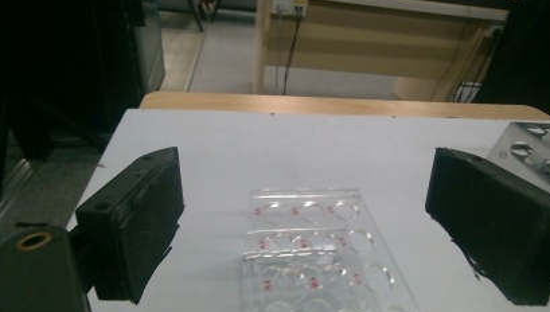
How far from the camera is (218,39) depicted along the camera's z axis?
2982mm

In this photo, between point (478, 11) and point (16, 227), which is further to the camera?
point (478, 11)

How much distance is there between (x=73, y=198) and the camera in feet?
3.667

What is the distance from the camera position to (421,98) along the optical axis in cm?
190.2

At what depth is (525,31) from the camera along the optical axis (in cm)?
120.3

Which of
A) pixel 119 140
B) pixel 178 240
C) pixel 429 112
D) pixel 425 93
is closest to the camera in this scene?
pixel 178 240

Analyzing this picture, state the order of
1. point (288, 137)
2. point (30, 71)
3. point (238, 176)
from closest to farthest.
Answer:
point (238, 176) → point (288, 137) → point (30, 71)

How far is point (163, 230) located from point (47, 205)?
1298mm

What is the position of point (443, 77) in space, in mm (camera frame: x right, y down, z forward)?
(965, -452, 1671)

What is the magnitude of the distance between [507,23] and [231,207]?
5.143 feet

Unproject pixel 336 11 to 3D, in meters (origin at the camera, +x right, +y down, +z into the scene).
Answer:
(0.303, -0.708, 1.429)

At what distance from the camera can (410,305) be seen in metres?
0.219

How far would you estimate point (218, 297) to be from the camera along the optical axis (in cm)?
20.8

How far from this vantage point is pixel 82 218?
0.201 feet

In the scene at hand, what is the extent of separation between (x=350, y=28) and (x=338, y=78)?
985 millimetres

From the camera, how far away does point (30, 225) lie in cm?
100.2

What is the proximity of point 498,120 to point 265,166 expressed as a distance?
44.9cm

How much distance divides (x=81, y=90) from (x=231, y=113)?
107.6 centimetres

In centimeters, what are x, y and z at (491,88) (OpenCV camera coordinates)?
(99.3, -31.2, 133.3)

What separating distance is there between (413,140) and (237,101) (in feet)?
0.929

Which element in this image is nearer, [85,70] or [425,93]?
[85,70]

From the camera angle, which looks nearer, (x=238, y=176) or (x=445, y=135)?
(x=238, y=176)

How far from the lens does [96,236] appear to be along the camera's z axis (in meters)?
0.062
